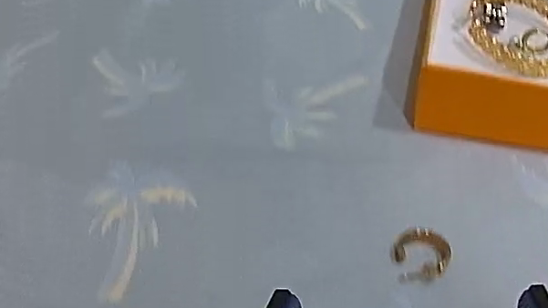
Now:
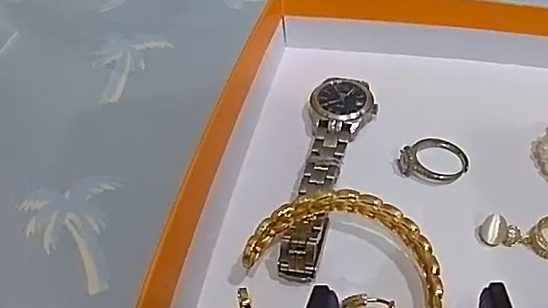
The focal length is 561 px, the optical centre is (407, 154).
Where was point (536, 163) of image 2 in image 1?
out of view
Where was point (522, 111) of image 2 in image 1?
out of view
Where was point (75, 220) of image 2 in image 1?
out of view
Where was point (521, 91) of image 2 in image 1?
out of view
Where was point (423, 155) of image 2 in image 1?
out of view
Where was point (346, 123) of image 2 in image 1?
out of view
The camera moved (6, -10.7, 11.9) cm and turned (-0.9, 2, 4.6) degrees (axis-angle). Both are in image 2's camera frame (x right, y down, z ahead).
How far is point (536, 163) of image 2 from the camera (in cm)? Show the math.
In image 1: out of view, so can't triangulate
Depth ≈ 20.2 cm
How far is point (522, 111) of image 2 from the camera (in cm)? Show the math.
In image 1: out of view, so can't triangulate
Depth ≈ 22.1 cm
